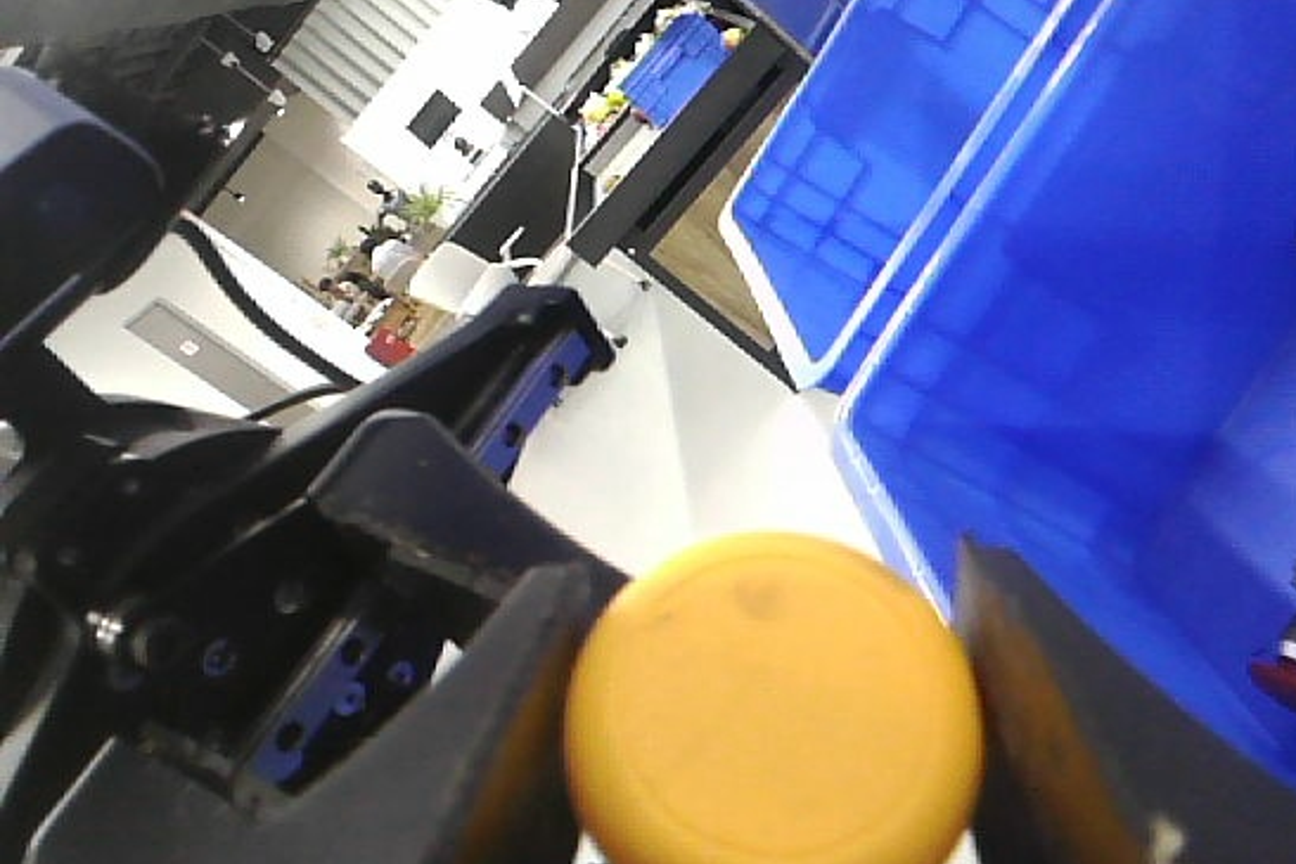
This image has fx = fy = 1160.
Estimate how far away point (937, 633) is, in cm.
10.2
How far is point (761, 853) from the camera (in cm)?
8.8
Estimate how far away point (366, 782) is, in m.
0.077
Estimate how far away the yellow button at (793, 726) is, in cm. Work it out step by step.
Physical size: about 3.4 cm
Edge pixels: (567, 726), (977, 726)
Size in pixels = 977 - 567 = 410 px
Depth = focal length * physical size / size in pixels = 1160 * 3.4 / 410 = 9.6 cm
